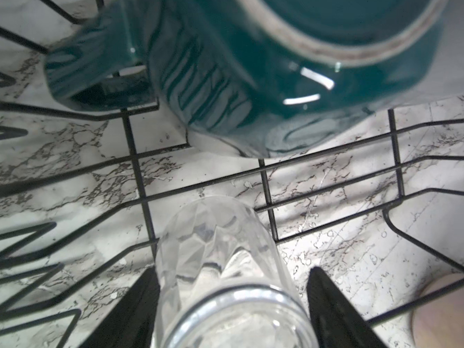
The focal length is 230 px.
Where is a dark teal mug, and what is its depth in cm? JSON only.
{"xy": [280, 34], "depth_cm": 3.5}
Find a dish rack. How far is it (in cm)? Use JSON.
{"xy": [0, 261], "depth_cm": 15.2}
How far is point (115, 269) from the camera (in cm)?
16.6
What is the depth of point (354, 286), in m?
0.205
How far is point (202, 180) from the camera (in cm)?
17.4
